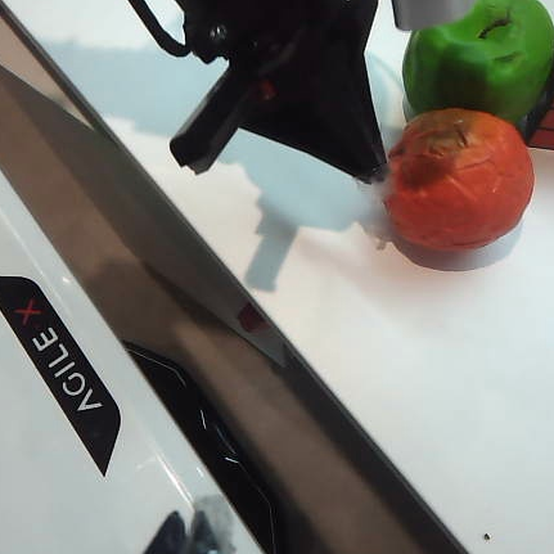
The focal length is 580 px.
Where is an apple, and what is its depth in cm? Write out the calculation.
Location: (487, 59)
Edge pixels: (409, 44), (552, 59)
Size in pixels = sqrt((552 - 409)^2 + (59 - 44)^2) = 144 px
Physical size ≈ 7.3 cm
Distance = focal length * physical size / size in pixels = 580 * 7.3 / 144 = 29.4 cm
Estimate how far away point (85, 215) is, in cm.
127.5
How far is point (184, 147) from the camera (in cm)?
22.5
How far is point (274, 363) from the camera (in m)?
1.130
